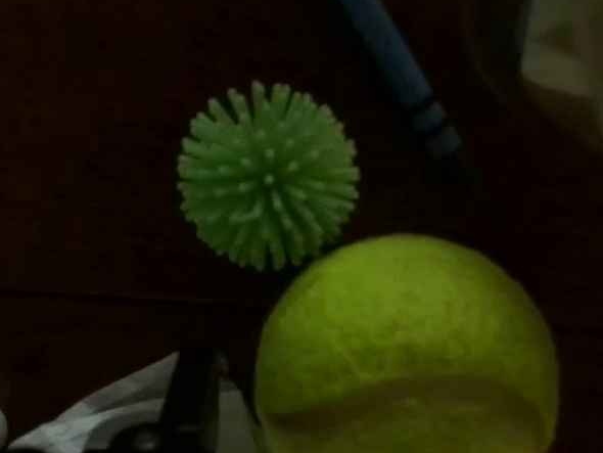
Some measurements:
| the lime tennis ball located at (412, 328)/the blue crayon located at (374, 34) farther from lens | The blue crayon |
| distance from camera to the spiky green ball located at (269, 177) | 16 centimetres |
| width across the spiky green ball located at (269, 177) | 4 centimetres |
